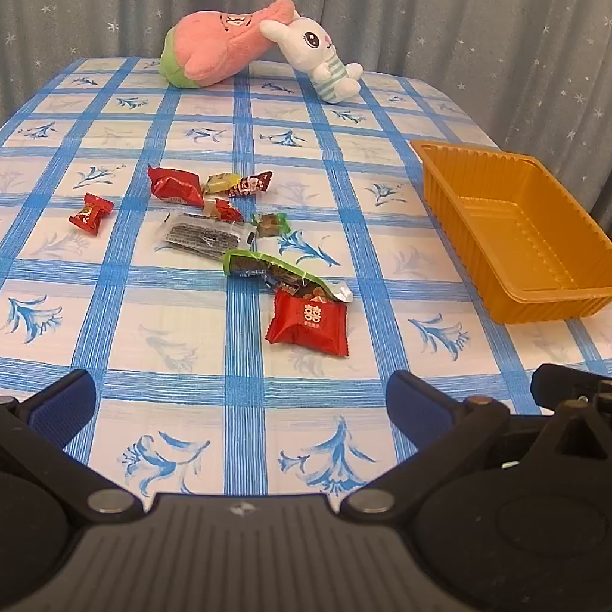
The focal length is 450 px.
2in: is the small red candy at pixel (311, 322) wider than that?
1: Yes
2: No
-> 2
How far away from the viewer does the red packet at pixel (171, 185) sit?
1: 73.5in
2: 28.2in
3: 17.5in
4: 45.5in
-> 3
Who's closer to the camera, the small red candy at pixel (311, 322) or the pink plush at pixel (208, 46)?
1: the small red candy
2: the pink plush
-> 1
